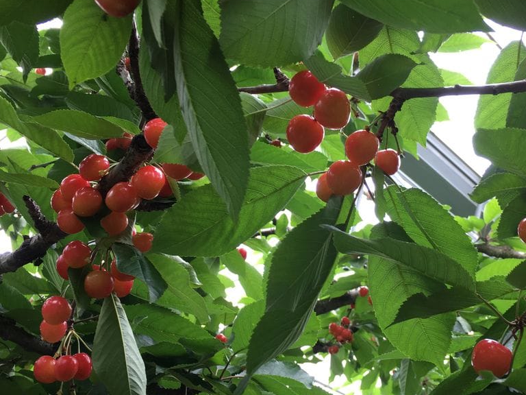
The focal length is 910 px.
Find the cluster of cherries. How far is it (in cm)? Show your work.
Location: (333, 119)
Edge pixels: (293, 77), (362, 177)
Span in the image = √((362 − 293)² + (177 − 77)²) = 121 px
True span ≈ 6.7 cm
Distance from the camera = focal length × true span ÷ span in the image = 910 × 6.7 ÷ 121 = 50.4 cm
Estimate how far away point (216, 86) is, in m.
0.339
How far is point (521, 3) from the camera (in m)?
0.366
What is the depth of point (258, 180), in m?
0.530
